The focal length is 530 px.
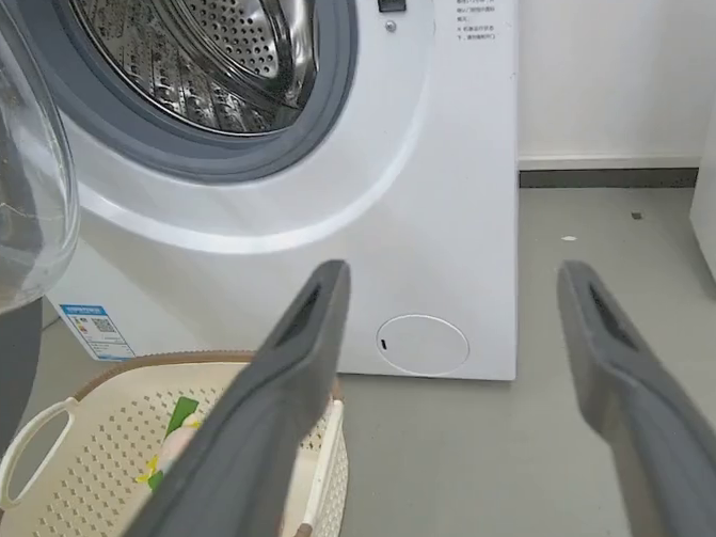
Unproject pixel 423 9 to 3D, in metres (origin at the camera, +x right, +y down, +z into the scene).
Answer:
(0.051, -0.206, 0.404)

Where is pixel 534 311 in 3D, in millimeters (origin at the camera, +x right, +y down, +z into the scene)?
(263, 63, 762)

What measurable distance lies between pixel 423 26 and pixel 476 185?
0.476ft

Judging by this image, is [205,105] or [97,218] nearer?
[97,218]

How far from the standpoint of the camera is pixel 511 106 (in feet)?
1.368

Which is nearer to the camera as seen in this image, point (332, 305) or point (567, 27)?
point (332, 305)

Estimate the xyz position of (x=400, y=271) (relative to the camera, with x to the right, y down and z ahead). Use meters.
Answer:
(0.047, 0.002, 0.567)

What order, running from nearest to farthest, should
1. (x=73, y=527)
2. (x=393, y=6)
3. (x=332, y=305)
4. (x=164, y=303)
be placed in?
1. (x=332, y=305)
2. (x=393, y=6)
3. (x=73, y=527)
4. (x=164, y=303)

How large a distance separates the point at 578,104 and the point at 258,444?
3.137 feet

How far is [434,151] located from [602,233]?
0.545 m

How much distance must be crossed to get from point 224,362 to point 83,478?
180 millimetres

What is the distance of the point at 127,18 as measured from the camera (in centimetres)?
68.4

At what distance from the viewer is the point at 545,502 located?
55.2 cm

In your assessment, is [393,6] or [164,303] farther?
[164,303]

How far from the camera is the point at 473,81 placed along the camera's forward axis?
0.413 m

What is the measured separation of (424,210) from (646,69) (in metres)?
0.590

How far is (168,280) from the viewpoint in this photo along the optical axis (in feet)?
2.195

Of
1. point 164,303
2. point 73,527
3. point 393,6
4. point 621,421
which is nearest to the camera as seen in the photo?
point 621,421

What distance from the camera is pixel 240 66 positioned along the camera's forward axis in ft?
2.836

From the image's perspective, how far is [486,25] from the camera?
15.07 inches

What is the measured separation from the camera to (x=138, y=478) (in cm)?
65.8

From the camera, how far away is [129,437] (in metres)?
0.648

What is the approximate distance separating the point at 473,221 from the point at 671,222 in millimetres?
568
